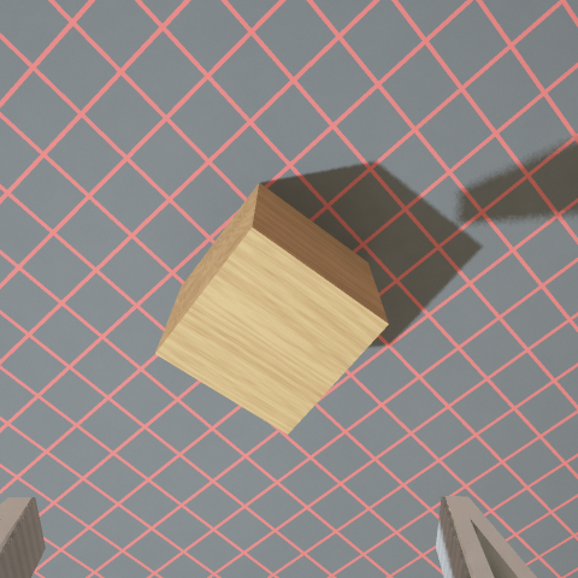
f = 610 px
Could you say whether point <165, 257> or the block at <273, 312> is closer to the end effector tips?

The block at <273, 312> is the closer one.

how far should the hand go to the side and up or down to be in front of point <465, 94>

It needs 6.9 centimeters to the right and 6.2 centimeters up.

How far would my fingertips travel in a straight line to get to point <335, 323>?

Around 8.8 centimeters to point <335, 323>.

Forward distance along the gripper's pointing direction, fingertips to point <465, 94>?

About 13.6 centimeters along the axis.

